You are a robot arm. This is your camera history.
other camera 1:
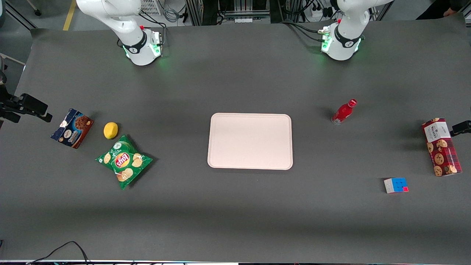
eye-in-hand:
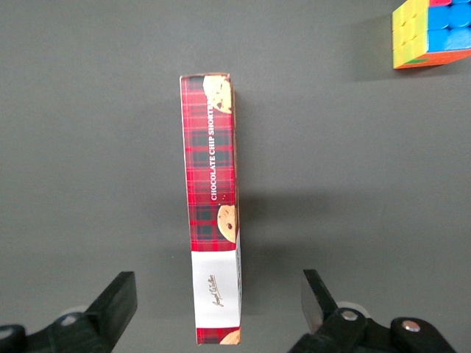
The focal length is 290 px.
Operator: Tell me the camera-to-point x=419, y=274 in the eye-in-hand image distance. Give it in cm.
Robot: 33.2
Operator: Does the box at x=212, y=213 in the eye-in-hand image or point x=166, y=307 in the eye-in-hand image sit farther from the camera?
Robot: point x=166, y=307 in the eye-in-hand image
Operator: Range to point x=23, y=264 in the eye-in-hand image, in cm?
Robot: 34.8
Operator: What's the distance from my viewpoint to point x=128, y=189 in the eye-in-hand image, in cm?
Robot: 33.1
